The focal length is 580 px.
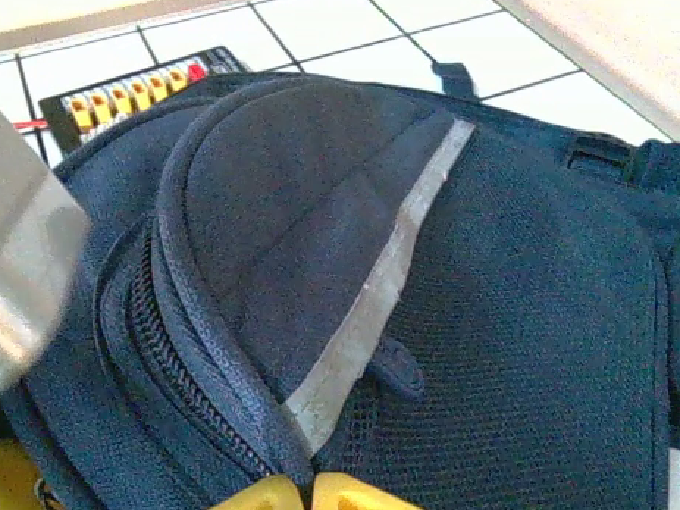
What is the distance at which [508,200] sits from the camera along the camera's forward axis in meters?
0.269

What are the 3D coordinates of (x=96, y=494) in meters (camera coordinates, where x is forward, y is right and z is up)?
(0.115, -0.051, -0.050)

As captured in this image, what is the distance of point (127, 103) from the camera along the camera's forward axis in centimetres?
38.8

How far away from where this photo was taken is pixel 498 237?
0.823 feet

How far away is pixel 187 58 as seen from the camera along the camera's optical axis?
43.2cm

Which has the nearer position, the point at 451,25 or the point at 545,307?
the point at 545,307

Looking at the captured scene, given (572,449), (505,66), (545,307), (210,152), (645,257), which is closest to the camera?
(210,152)

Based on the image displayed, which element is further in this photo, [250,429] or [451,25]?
[451,25]

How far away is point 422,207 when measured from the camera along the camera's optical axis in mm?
234

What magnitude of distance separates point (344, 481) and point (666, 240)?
273mm

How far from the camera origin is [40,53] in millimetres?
460

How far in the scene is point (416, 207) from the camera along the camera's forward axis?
231 millimetres

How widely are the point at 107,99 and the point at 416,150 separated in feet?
0.806

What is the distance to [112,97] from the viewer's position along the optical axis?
0.392 metres

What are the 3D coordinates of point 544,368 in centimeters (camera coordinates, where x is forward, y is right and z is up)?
(21.5, 7.4, -4.1)

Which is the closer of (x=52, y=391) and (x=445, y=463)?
(x=52, y=391)

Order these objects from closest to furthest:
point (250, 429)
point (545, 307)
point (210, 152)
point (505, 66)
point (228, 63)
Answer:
point (250, 429) < point (210, 152) < point (545, 307) < point (228, 63) < point (505, 66)

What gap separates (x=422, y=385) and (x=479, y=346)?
0.038 meters

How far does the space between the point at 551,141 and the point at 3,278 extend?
1.060 ft

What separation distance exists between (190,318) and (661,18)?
464 millimetres

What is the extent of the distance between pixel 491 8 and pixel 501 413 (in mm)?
440

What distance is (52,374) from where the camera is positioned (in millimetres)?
124

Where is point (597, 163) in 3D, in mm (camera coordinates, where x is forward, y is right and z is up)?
(333, 140, 49)
